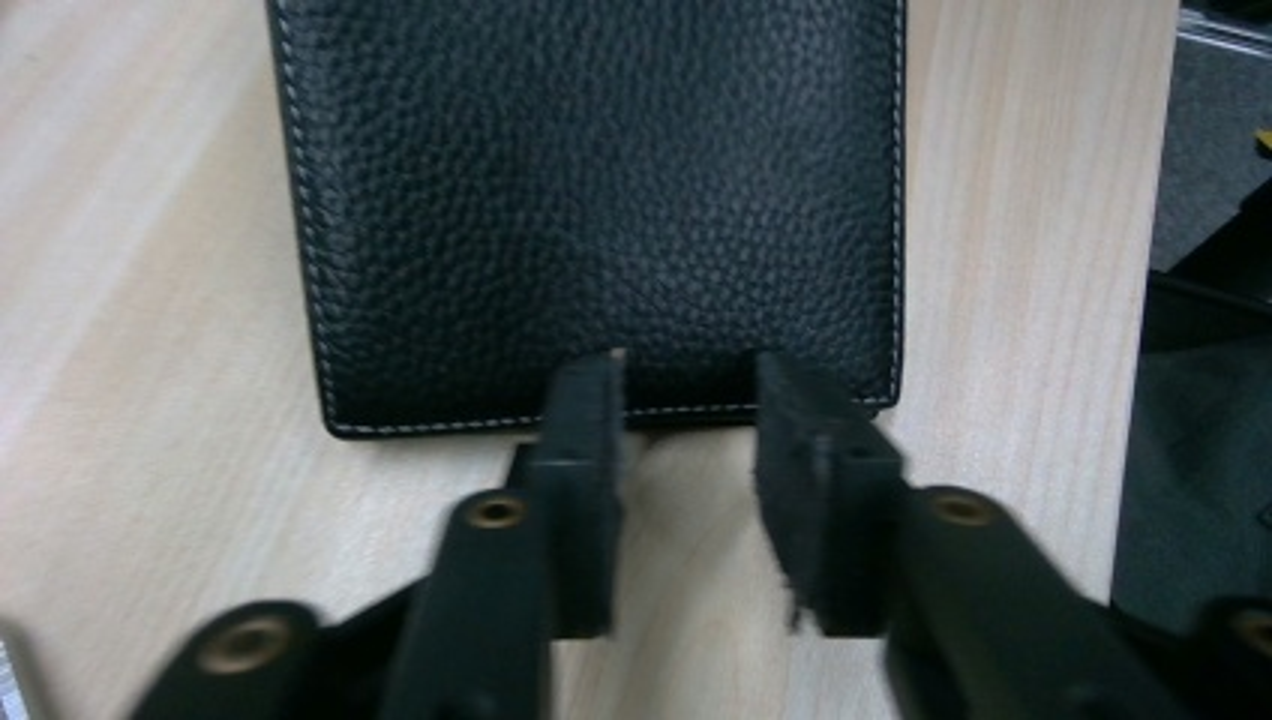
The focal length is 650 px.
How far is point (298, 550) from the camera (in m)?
0.11
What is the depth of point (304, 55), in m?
0.09
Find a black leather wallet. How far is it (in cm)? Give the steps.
Location: (598, 172)
Edge pixels: (298, 219), (901, 219)
Size in pixels = 901 - 298 = 603 px
Physical size ≈ 8.8 cm
Depth = focal length * physical size / size in pixels = 650 * 8.8 / 603 = 9.5 cm
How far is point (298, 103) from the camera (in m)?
0.09
